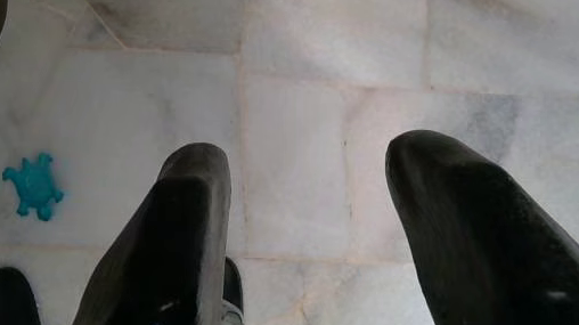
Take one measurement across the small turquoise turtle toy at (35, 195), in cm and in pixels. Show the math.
Physical size ≈ 9.2 cm
Opposite edges: (24, 158), (44, 220)
Apparent size = √((44 - 24)² + (220 - 158)²) = 65 px
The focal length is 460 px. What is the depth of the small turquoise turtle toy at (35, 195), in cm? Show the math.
Depth = focal length × physical size / apparent size = 460 × 9.2 / 65 = 65.1 cm
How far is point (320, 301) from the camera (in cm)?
63.1
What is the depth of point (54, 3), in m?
0.689
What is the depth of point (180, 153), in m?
0.092
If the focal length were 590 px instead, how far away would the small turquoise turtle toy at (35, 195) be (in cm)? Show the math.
Depth = focal length × physical size / apparent size = 590 × 9.2 / 65 = 83.5 cm
